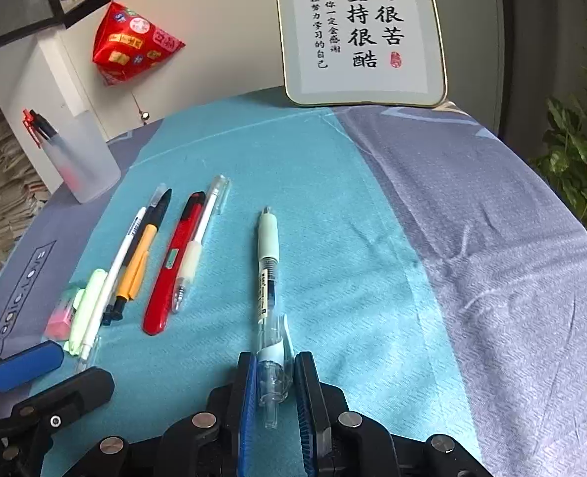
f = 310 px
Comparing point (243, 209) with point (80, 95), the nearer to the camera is point (243, 209).
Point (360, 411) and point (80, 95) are 86.9 cm apart.
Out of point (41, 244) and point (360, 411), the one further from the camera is point (41, 244).
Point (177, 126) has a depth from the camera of 41.1 cm.
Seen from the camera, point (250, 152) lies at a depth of 28.3 cm.
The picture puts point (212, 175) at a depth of 26.6 cm.
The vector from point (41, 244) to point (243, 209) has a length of 25.3 cm.
